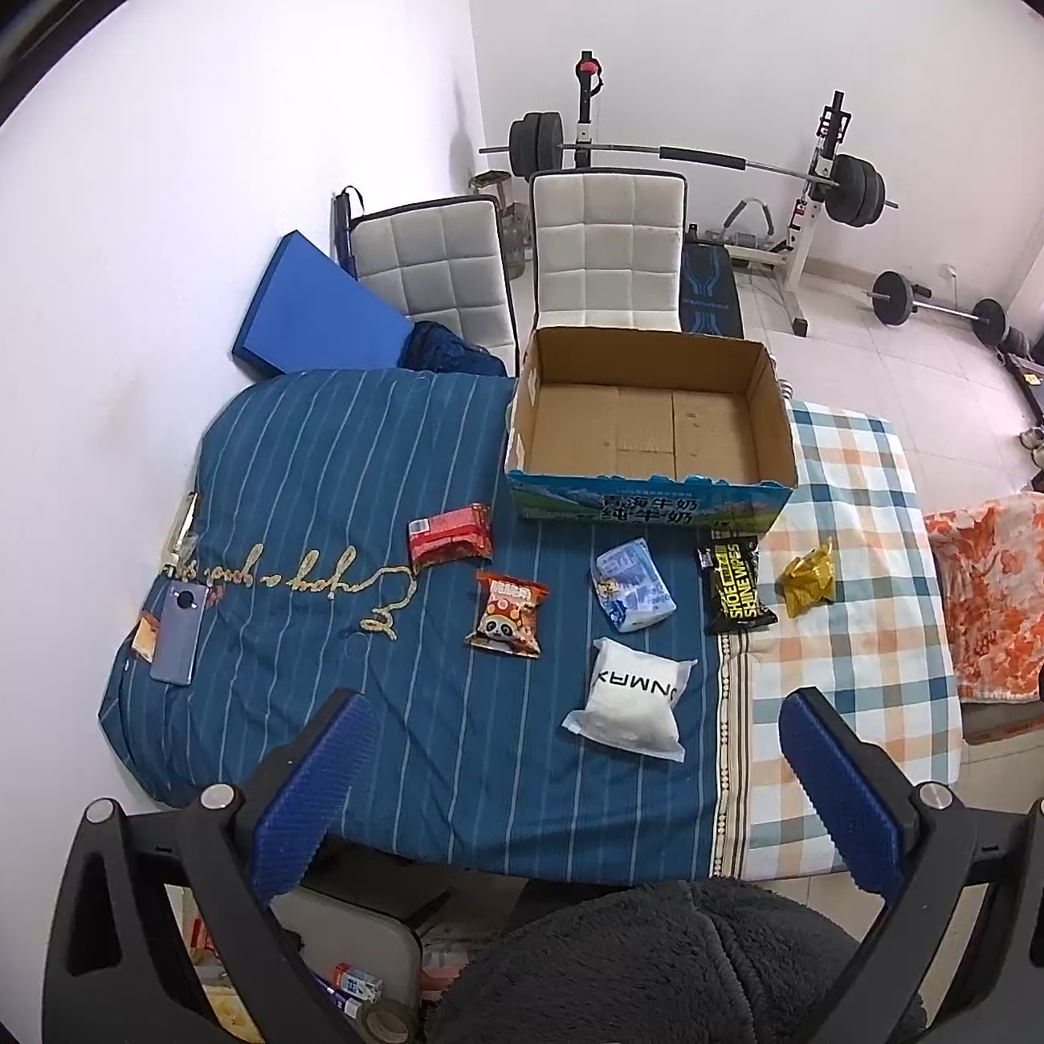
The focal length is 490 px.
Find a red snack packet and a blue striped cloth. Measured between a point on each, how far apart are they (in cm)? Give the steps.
Red snack packet: at (458, 534), depth ≈ 61.2 cm
Blue striped cloth: at (324, 462), depth ≈ 67.6 cm
Offset in the image plane ≈ 26.0 cm
Depth offset = 67.6 − 61.2 = 6.4 cm
Distance = √(offset in the image plane² + depth offset²) = √(26.0² + 6.4²) = 26.8 cm
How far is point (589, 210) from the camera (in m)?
1.064
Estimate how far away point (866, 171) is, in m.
1.265
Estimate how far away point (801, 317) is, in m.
1.894
